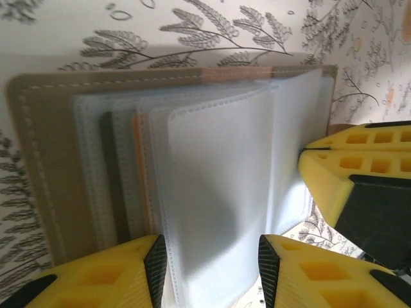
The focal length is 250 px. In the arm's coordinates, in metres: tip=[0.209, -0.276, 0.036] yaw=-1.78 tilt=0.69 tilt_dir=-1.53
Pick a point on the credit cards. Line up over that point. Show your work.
Credit cards: pixel (140, 159)
Where the gripper would land: (198, 235)
Error right in the picture ≈ -0.020 m
Error up in the picture ≈ 0.036 m
Picture right, in the arm's axes = (cos(yaw), sin(yaw)) = (cos(-1.78), sin(-1.78)) = (-0.208, -0.978)
Picture up, in the arm's axes = (-sin(yaw), cos(yaw)) = (0.978, -0.208)
Move = error right * picture right + error up * picture up = -0.020 * (-0.208, -0.978) + 0.036 * (0.978, -0.208) = (0.039, 0.012) m
Goal = tip + move = (0.209, -0.276) + (0.039, 0.012) = (0.248, -0.264) m
Distance to move = sqrt(0.039^2 + 0.012^2) = 0.041 m
Lined up before moving (within 0.02 m)? 0.041 >= 0.02, so no
